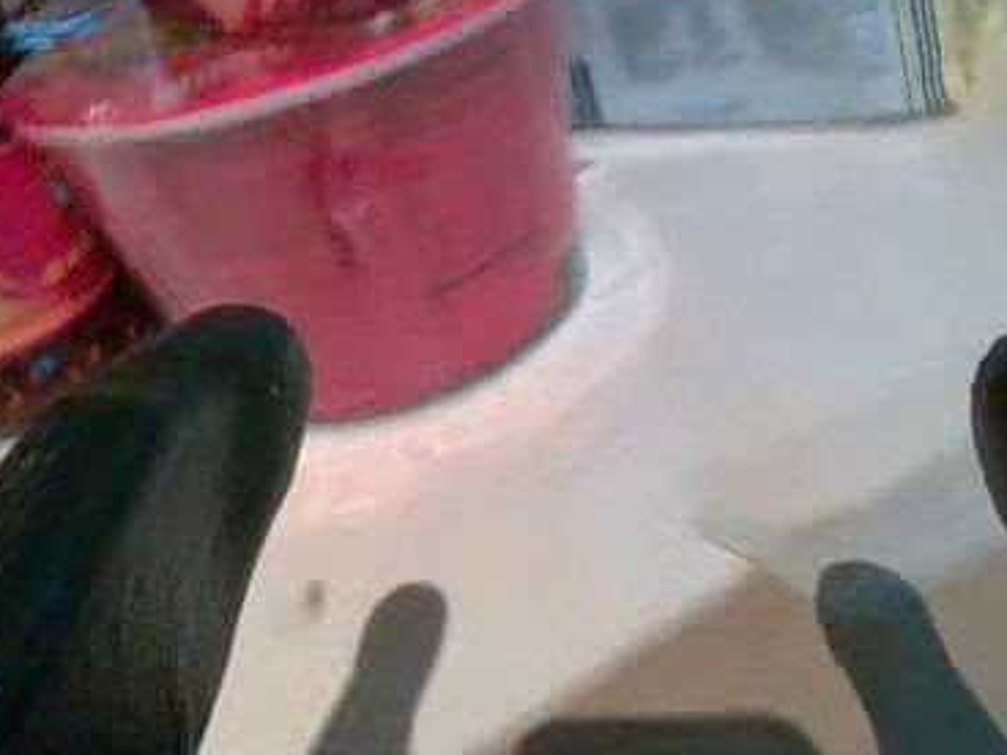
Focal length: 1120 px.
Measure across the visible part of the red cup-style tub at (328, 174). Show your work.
Actual span ≈ 8.4 cm
Edge pixels: (288, 38), (397, 405)
Span in pixels = √((397 − 288)² + (405 − 38)²) = 383 px
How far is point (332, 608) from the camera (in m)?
0.204
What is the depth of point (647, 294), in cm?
26.9
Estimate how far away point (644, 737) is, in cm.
16.6
